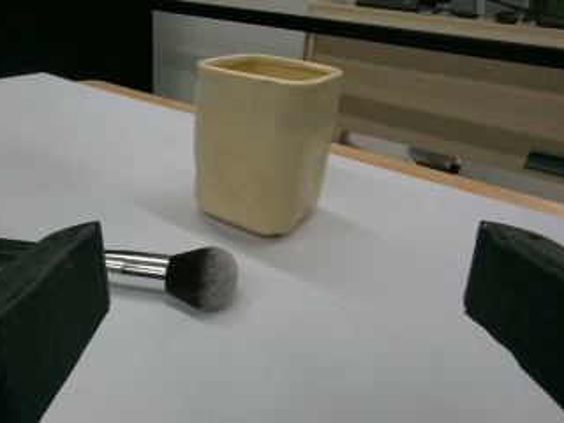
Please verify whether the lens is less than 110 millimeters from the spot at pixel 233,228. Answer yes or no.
No.
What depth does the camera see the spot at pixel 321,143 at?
Approx. 266 millimeters.
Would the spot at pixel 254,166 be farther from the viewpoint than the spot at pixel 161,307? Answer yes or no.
Yes.
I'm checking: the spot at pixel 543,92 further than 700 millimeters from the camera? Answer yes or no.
Yes.
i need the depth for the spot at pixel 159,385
Approx. 164 millimeters.
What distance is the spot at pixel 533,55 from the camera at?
Approx. 902 millimeters.
